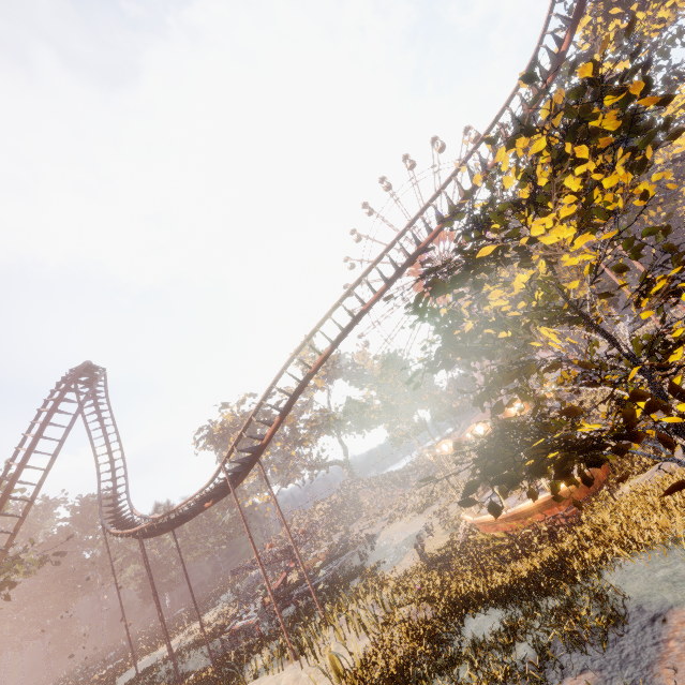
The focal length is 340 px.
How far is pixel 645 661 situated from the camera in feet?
17.5

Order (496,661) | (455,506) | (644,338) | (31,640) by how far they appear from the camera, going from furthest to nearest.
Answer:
(31,640), (455,506), (496,661), (644,338)

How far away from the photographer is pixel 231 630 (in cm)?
2711

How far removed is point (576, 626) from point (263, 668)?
59.3 ft

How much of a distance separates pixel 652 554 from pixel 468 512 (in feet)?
37.3

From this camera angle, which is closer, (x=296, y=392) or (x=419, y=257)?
(x=296, y=392)

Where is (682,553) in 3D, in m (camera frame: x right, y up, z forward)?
(7.02, -4.36, 7.08)

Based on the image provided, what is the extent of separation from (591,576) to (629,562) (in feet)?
3.13

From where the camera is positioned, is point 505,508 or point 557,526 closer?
point 557,526

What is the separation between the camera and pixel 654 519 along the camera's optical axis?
8.28 metres

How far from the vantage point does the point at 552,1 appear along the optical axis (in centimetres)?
1697

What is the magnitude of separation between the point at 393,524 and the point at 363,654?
77.9 feet

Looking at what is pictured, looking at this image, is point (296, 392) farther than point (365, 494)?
No

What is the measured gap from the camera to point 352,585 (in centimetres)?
2270

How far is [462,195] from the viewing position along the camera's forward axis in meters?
18.8

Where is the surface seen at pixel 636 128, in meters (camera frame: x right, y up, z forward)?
(3.23, 2.35, 3.78)

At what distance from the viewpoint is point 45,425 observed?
21822mm

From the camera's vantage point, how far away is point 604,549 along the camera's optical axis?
851 cm

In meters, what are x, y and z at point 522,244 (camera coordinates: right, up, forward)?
(2.05, 1.11, 3.92)

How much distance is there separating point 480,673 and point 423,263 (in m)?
8.04

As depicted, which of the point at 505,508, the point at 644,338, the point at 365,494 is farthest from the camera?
the point at 365,494

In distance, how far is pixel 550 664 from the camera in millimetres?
6283

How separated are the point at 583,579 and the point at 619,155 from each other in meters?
8.87
